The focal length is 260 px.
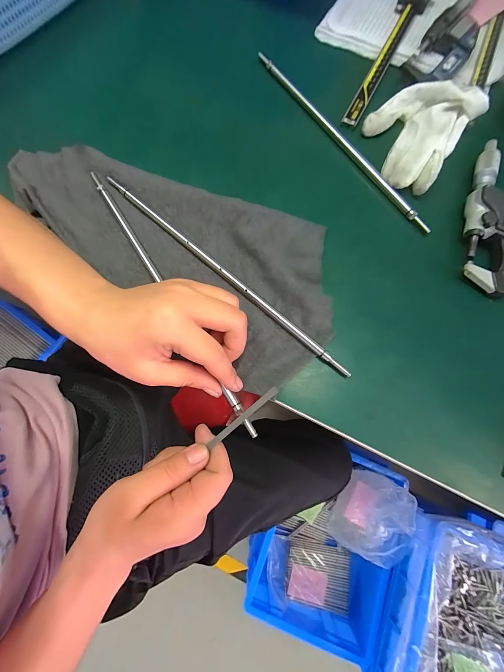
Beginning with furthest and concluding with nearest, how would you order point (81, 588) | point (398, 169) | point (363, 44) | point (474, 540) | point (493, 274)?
point (474, 540) > point (363, 44) > point (398, 169) > point (493, 274) > point (81, 588)

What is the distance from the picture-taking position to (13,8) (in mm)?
279

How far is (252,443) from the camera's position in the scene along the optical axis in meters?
0.438

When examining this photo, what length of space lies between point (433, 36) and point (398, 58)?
0.036 metres

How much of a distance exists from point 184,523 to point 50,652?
0.129m

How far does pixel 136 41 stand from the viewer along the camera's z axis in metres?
0.365

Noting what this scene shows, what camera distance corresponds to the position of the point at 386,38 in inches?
12.13

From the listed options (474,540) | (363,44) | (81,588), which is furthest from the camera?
(474,540)

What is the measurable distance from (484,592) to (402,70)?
0.977 m

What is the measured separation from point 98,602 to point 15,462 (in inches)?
5.32

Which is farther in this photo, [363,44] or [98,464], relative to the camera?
[363,44]

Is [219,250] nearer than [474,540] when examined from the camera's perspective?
Yes

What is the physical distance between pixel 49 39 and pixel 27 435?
1.649 feet

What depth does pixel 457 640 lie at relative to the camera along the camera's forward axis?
21.47 inches

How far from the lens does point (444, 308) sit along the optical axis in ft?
0.733

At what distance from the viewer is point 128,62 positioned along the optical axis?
0.385m

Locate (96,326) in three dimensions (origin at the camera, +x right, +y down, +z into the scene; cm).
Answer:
(-10.4, -0.7, 17.7)

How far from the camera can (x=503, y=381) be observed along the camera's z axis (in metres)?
0.203

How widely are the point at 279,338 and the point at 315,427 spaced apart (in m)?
0.292

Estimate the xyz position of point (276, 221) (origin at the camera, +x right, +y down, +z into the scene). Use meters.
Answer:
(0.022, -0.106, 0.242)

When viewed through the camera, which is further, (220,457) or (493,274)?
(493,274)

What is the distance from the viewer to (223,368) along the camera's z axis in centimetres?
18.2

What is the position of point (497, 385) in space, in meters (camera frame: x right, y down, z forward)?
(0.192, 0.038, 0.202)
